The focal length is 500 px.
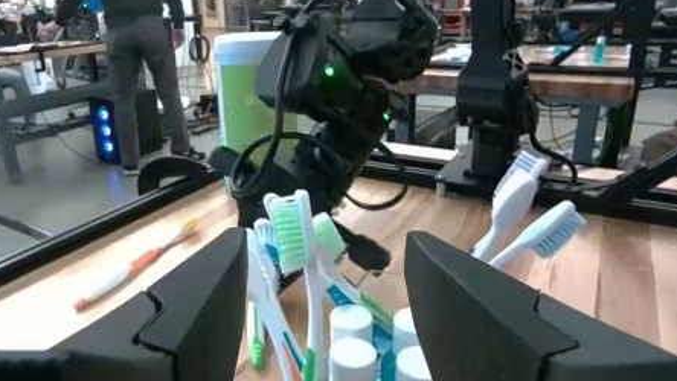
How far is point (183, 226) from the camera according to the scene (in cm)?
59.4

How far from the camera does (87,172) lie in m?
3.558

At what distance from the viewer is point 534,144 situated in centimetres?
69.8

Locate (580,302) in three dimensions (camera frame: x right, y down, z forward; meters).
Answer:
(0.208, 0.097, 0.452)

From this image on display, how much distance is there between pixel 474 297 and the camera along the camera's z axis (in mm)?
77

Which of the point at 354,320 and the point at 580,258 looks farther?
the point at 580,258

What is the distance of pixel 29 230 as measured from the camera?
8.688 ft

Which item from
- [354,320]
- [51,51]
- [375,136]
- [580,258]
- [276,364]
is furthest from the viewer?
[51,51]

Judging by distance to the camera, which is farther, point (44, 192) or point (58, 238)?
point (44, 192)

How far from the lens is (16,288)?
0.468 m

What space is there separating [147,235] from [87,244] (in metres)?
0.068

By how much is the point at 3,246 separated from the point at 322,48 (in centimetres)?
279.2

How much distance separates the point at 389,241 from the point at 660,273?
25.4 centimetres

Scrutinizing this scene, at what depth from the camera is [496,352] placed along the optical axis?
72 millimetres

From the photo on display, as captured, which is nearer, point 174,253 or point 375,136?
point 375,136

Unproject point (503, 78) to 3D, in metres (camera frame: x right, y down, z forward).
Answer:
(0.193, -0.133, 0.599)

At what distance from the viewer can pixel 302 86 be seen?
14.73 inches

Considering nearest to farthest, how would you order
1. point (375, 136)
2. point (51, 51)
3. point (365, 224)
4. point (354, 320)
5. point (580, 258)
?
point (354, 320), point (375, 136), point (580, 258), point (365, 224), point (51, 51)

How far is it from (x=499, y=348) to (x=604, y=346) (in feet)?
0.043

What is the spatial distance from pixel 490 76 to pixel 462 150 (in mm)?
164

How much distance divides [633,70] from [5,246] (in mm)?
2902

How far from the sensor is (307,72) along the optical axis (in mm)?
375

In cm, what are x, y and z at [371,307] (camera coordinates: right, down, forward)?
(1.8, 6.6, 28.4)
